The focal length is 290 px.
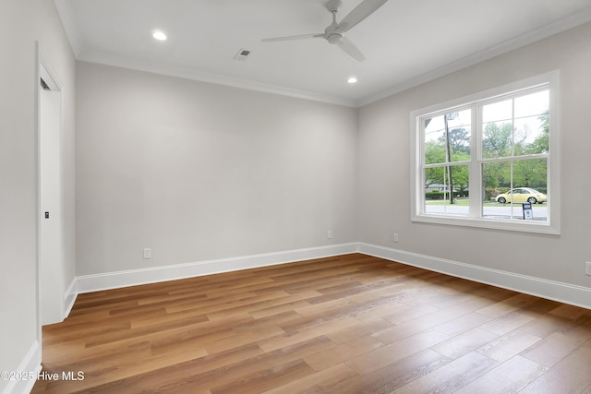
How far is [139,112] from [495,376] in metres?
4.28

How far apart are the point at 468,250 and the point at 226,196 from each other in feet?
11.0

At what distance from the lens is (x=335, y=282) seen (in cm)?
366

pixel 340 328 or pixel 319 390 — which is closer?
pixel 319 390

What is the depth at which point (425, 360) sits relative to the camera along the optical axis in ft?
6.41

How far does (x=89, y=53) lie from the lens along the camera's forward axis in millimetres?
3355

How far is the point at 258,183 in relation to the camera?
447cm

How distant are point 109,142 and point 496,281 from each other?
16.1 feet

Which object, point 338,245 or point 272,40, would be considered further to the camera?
point 338,245

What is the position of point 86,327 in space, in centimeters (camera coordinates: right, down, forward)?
(-177, 110, 246)

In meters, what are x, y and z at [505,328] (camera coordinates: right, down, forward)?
(1.74, 1.08, 2.40)

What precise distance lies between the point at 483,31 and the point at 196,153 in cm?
365

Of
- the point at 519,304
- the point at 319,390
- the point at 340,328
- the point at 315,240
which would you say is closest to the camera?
the point at 319,390

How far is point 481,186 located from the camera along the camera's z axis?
3.72 metres

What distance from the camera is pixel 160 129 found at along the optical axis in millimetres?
3768

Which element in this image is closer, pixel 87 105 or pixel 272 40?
pixel 272 40

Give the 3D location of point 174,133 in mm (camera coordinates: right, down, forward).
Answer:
(-1607, -843, 3850)

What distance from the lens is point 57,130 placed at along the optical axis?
2.54 meters

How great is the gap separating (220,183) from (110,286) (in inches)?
72.1

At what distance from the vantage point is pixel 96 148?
3426 millimetres

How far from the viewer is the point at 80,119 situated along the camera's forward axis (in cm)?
335

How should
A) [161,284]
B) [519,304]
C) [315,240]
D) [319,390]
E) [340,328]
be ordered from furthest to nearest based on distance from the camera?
1. [315,240]
2. [161,284]
3. [519,304]
4. [340,328]
5. [319,390]

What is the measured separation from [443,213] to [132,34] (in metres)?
4.46
